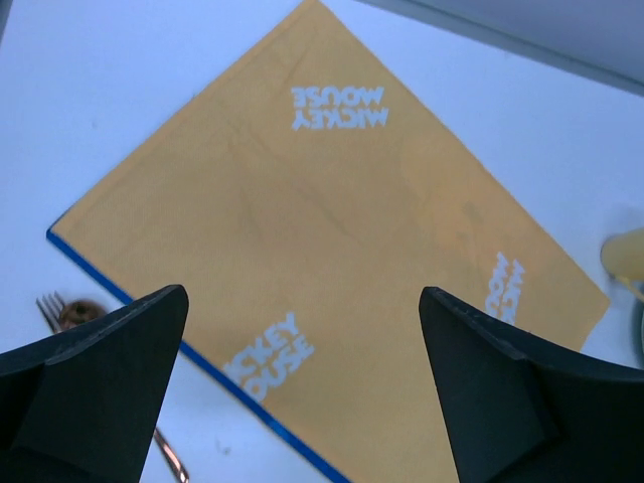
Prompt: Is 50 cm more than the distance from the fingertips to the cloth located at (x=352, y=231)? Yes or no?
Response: Yes.

